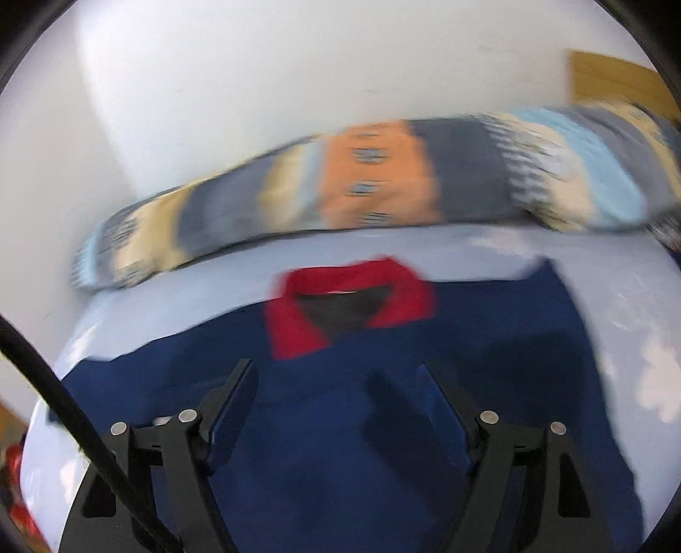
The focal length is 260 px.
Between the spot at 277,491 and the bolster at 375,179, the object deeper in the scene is the bolster at 375,179.
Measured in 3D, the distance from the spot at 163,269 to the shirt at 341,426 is 557 millimetres.
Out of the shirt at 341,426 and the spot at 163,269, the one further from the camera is the spot at 163,269.
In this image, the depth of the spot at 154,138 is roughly 731 millimetres.
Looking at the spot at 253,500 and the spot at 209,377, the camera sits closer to the spot at 253,500.
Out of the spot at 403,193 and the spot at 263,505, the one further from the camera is the spot at 403,193.
